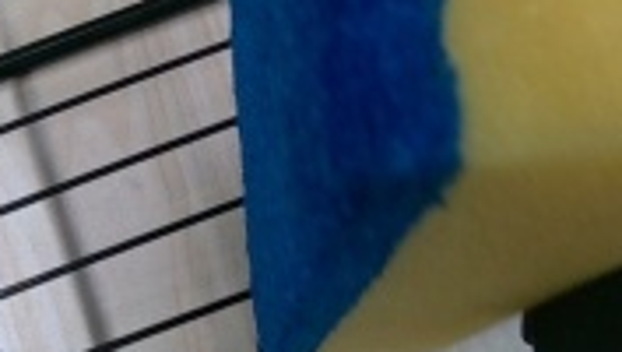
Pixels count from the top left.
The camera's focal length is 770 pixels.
Give a pixel on the yellow-and-blue sponge, and its distance along the optical axis in m. Answer 'unknown' if you can't see it.
=> (528, 19), 0.047 meters
What's the z-distance of the point at (100, 290) from the camera?
=> 0.181 meters
What distance separates the point at (131, 202) from the camera?
=> 0.190 meters
